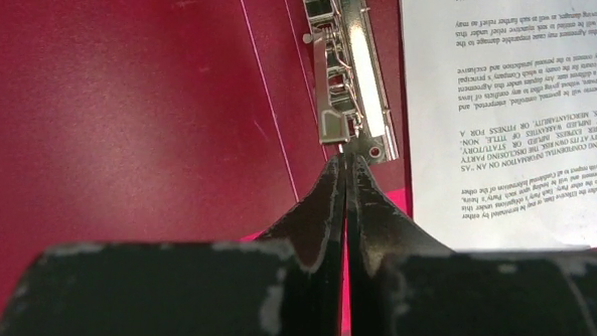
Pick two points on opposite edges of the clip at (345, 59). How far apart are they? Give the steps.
True span ≈ 2.9 cm
Opposite edges: (314, 66), (375, 54)
Apparent span = √((375 - 314)² + (66 - 54)²) = 62 px
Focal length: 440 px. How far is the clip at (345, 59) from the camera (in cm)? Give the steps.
Depth = focal length × true span / apparent span = 440 × 2.9 / 62 = 20.6 cm
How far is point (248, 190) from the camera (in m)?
0.209
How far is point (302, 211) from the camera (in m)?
0.096
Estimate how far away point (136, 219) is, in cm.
20.2
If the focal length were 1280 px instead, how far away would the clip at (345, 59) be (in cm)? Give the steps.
Depth = focal length × true span / apparent span = 1280 × 2.9 / 62 = 59.9 cm
